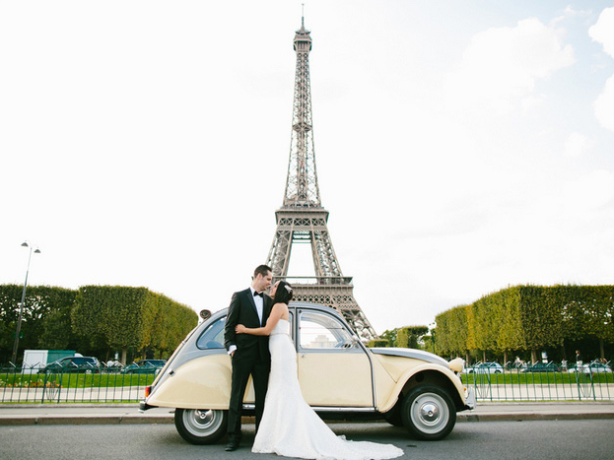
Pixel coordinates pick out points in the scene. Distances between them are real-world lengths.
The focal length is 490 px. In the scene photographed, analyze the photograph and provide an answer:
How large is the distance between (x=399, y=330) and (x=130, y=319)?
33329mm

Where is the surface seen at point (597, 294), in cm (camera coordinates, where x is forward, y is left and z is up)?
(3025, -1798, -396)

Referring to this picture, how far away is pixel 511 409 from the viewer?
864 cm

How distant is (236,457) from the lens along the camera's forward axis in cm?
453

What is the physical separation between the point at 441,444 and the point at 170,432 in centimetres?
338

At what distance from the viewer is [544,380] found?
1846 centimetres

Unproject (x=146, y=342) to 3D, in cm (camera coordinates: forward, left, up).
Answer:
(3287, 1089, -762)

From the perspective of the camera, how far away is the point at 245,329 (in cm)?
496

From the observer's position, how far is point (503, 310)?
31.1 metres

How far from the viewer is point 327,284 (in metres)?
43.5

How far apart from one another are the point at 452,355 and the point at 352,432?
137 feet

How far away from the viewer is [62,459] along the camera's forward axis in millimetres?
4386

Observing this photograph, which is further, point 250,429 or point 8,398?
point 8,398

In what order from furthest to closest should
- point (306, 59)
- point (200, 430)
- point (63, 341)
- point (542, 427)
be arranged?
1. point (306, 59)
2. point (63, 341)
3. point (542, 427)
4. point (200, 430)

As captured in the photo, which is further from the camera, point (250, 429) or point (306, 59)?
point (306, 59)

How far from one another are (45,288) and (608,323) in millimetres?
38011

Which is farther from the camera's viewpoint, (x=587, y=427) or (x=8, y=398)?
(x=8, y=398)

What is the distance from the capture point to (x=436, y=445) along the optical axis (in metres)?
5.19

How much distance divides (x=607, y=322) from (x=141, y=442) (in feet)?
106

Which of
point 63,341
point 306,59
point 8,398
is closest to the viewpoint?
point 8,398

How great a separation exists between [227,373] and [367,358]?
61.6 inches

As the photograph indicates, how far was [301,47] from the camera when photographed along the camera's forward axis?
55.6 m

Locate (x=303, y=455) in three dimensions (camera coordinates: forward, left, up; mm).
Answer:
(4391, 36, -2038)
